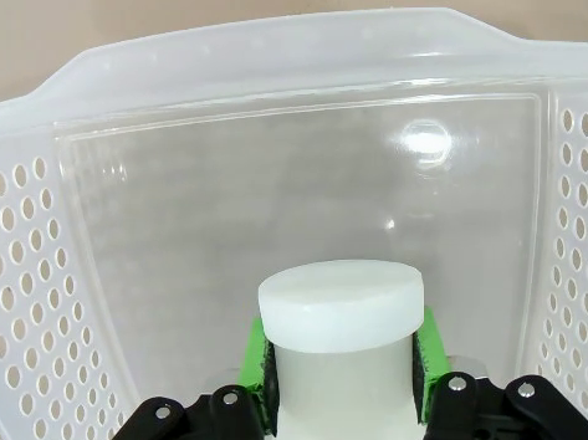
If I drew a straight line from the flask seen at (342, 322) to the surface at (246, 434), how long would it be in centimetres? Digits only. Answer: 4.2
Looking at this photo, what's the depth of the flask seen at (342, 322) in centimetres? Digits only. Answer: 12.0
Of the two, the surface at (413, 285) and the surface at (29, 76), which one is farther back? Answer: surface at (29, 76)
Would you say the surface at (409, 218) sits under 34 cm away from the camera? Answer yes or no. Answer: Yes.
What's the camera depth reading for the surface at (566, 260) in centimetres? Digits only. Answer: 14.4
